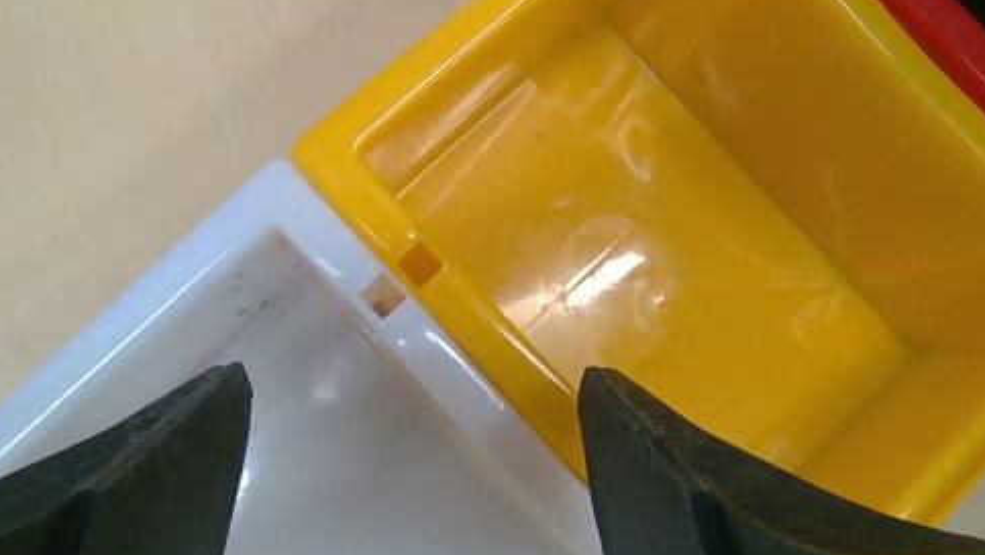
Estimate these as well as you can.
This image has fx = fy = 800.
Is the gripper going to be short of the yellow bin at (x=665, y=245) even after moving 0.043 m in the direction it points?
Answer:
yes
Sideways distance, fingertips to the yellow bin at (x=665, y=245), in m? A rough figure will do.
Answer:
right by 0.07
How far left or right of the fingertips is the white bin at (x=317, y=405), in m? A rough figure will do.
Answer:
left by 0.03
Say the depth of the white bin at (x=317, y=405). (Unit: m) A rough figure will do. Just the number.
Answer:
0.23
